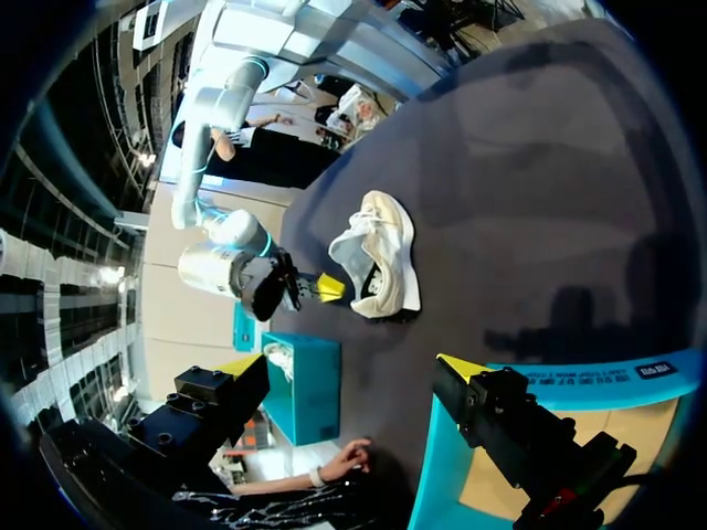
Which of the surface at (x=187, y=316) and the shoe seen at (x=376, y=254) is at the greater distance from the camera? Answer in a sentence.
My answer is the surface at (x=187, y=316).
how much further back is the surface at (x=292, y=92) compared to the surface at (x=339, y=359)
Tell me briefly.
Around 70.1 inches, I think.
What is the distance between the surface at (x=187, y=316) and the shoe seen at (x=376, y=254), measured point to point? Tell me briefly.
roughly 92.9 inches
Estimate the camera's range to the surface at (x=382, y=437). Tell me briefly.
Roughly 16.9 inches from the viewpoint.
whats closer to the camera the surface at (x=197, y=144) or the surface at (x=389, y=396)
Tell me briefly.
Closer: the surface at (x=389, y=396)
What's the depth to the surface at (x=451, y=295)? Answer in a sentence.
I'd say 14.6 inches.
